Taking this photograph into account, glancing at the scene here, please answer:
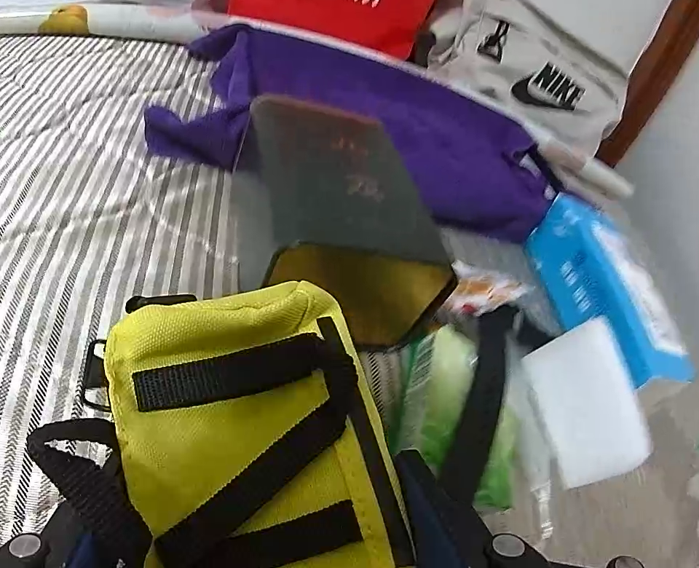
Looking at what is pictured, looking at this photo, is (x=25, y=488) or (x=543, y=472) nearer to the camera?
(x=25, y=488)

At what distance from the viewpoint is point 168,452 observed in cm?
9.0

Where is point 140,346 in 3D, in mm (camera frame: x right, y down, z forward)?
(-50, 14, 99)

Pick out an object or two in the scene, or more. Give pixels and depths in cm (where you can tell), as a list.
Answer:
- white sponge block (581,411): 20.8 cm
- dark flat pouch (338,193): 17.7 cm
- black strap (480,411): 17.7 cm
- blue tissue pack (593,280): 28.0 cm
- purple cloth (389,127)
- grey Nike bag (534,53): 49.7 cm

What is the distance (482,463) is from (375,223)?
0.104 m

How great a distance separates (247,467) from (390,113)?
0.390 meters

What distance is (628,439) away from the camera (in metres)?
0.182

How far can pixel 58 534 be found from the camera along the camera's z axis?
6.4 cm

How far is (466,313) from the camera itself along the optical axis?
21.7 cm

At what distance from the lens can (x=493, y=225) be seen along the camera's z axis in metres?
0.330

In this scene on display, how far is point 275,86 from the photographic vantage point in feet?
1.165

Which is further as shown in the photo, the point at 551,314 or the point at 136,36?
the point at 136,36

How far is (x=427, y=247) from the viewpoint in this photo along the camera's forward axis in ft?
0.586

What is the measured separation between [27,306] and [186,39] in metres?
0.328

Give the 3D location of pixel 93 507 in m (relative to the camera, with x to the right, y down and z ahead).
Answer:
(-0.052, 0.046, 0.073)

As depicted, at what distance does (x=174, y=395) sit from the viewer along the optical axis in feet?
0.315

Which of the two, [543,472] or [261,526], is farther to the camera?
[543,472]

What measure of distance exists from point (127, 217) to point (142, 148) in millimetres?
68
